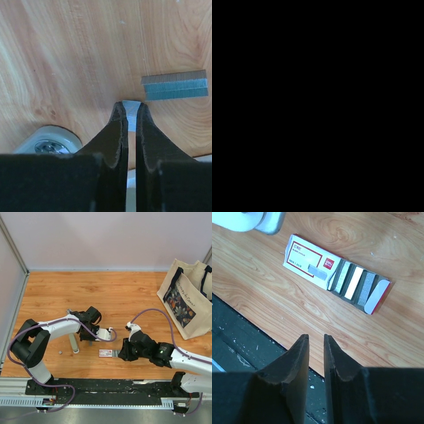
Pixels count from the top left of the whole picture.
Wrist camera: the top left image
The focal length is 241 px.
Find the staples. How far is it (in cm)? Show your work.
Pixel: (175, 84)
Edge pixels: (144, 89), (207, 83)
Span in the image = √((207 - 144)² + (89 - 83)²) = 63 px
Physical span ≈ 3.5 cm
Depth = focal length × physical span / span in the image = 241 × 3.5 / 63 = 13.4 cm
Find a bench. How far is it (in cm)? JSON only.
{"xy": [6, 28], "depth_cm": 13.1}
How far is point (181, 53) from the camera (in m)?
0.125
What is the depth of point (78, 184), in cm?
3.2
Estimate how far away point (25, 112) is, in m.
0.173
